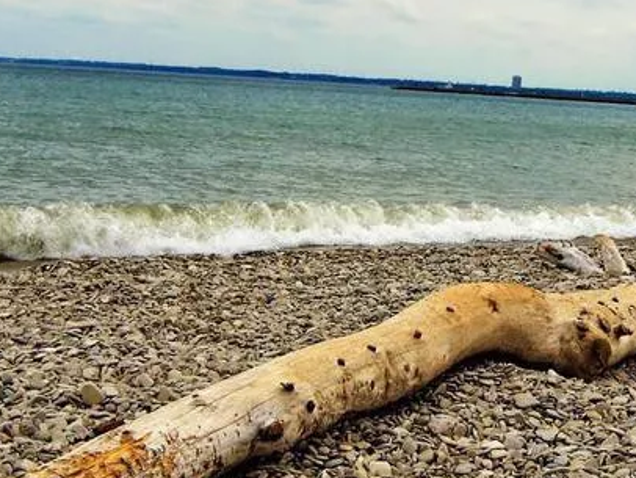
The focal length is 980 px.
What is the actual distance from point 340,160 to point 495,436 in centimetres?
2831

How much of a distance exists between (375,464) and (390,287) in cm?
616

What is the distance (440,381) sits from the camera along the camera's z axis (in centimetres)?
834

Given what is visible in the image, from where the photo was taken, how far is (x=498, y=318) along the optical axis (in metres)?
8.82

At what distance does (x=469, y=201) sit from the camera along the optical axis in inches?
986

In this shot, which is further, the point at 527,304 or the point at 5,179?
the point at 5,179

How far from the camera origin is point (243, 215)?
746 inches

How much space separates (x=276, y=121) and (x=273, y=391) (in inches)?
2132

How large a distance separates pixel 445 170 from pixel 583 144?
2546 cm

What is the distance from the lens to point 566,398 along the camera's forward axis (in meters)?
8.07

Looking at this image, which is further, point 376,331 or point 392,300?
point 392,300

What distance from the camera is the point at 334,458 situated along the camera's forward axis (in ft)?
22.5

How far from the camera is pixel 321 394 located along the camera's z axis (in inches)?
278

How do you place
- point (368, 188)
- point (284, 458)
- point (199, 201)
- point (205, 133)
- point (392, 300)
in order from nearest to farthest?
point (284, 458) < point (392, 300) < point (199, 201) < point (368, 188) < point (205, 133)

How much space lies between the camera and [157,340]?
9447 mm

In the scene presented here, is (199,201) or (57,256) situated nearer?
(57,256)

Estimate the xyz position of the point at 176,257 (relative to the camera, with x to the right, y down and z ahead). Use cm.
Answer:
(-222, 29, 1562)

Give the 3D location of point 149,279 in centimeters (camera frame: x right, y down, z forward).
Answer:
(-214, 51, 1268)

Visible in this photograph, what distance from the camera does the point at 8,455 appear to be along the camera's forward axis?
6.61m

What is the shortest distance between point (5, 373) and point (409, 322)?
10.8ft

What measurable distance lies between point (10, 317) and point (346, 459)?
4.71 metres

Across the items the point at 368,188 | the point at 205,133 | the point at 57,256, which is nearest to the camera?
the point at 57,256

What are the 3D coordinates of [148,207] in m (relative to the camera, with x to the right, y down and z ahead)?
(-3.17, -0.59, 18.55)
